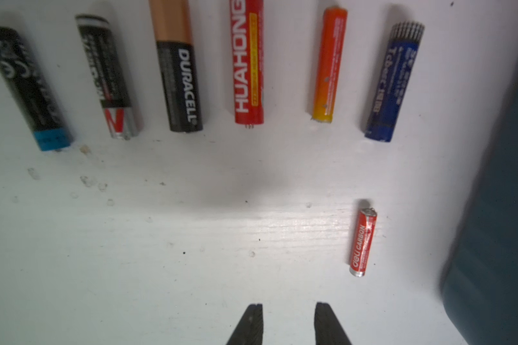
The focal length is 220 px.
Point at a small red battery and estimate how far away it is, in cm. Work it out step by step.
Position in the image: (363, 241)
Opposite edges: (356, 276), (368, 208)
Size in pixels = √((368 − 356)² + (276 − 208)²) = 69 px
True size ≈ 4.3 cm
Depth = focal length × true size / size in pixels = 220 × 4.3 / 69 = 13.7 cm
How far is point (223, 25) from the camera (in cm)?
9.2
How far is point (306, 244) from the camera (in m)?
0.137
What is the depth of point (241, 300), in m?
0.147
